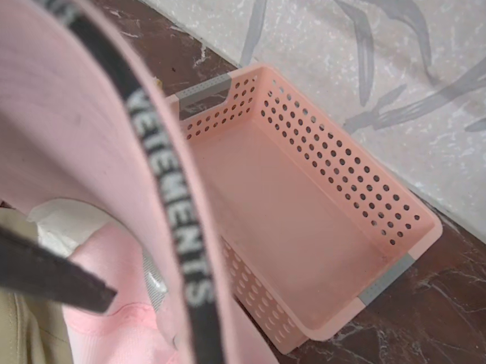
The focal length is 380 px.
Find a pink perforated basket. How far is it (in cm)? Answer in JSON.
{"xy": [324, 228], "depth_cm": 47.7}
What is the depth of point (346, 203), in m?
0.489
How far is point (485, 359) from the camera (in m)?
0.426
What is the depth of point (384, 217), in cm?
45.4
